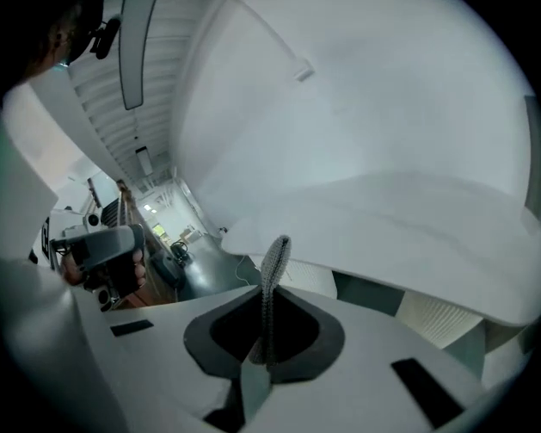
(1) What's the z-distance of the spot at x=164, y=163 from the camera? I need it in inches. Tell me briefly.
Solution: From the lens, the spot at x=164, y=163 is about 106.6 in away.
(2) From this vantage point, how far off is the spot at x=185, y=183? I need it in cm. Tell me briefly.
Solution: The range from the camera to the spot at x=185, y=183 is 269.8 cm.
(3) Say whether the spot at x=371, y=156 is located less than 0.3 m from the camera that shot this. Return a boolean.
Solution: false
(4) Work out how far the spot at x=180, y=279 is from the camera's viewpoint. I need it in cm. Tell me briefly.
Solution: The z-distance from the camera to the spot at x=180, y=279 is 180.7 cm.
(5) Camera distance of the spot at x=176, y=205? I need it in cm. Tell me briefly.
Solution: In camera coordinates, the spot at x=176, y=205 has a depth of 412.3 cm.
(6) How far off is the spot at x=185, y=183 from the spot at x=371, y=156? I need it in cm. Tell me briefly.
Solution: As the crow flies, the spot at x=371, y=156 to the spot at x=185, y=183 is 336.7 cm.
